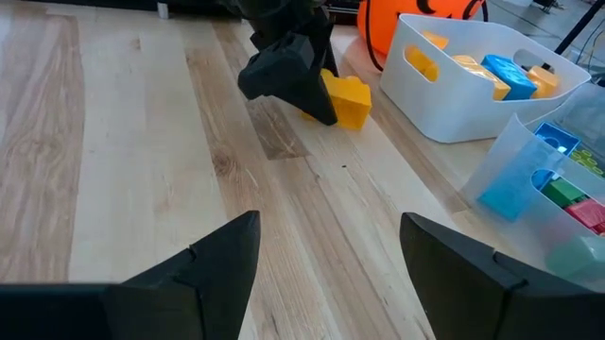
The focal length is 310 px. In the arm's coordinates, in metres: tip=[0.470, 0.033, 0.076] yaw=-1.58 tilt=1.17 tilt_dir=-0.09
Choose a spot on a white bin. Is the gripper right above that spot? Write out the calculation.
White bin: pixel (473, 85)
Going straight down, the gripper lands at: (291, 321)
Error right in the picture ≈ 0.146 m
Error up in the picture ≈ 0.188 m
Picture right, in the arm's axes = (cos(yaw), sin(yaw)) = (cos(-1.58), sin(-1.58)) = (-0.009, -1.000)
Picture up, in the arm's axes = (-sin(yaw), cos(yaw)) = (1.000, -0.009)
Move = error right × picture right + error up × picture up = 0.146 × (-0.009, -1.000) + 0.188 × (1.000, -0.009) = (0.187, -0.148) m
New position = tip + move = (0.470, 0.033) + (0.187, -0.148) = (0.657, -0.115) m
Length of the move = √(0.187² + (-0.148)²) = 0.238 m
Lined up (within 0.02 m)? 0.238 ≥ 0.02, so no
